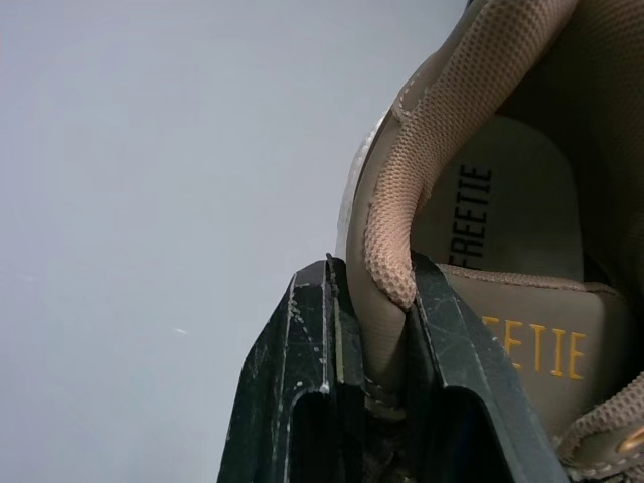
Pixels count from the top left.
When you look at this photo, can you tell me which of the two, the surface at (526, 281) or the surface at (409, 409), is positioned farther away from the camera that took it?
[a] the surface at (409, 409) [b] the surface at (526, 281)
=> b
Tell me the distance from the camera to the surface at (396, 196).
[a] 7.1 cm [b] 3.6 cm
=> a
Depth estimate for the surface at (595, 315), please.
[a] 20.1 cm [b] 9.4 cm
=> b
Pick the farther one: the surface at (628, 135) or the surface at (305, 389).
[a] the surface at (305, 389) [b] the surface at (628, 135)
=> b
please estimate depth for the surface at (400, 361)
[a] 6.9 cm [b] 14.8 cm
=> a
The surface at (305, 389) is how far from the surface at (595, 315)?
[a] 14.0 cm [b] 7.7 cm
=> b
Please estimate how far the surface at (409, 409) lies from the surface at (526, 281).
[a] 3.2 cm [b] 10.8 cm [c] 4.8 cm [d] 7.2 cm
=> c
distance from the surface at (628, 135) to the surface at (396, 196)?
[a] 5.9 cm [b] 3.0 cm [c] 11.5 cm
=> a
